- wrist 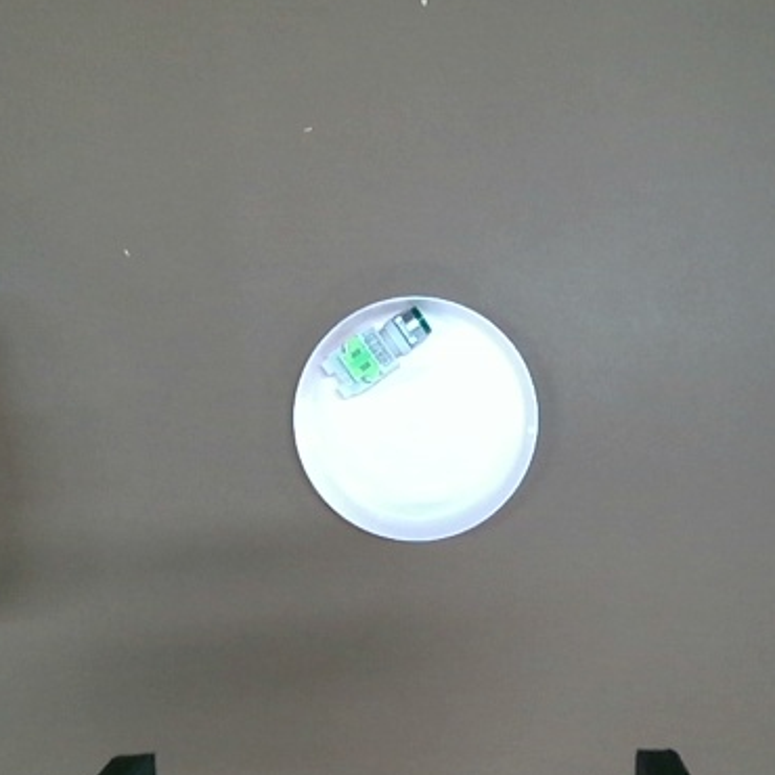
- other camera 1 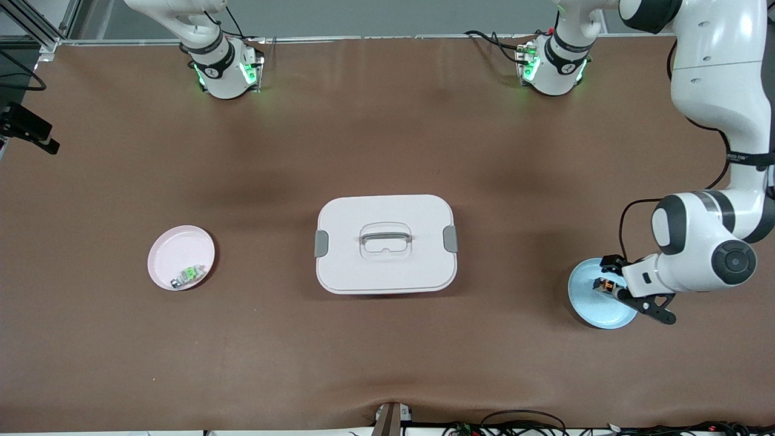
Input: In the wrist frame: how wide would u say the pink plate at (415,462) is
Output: 18.6 cm
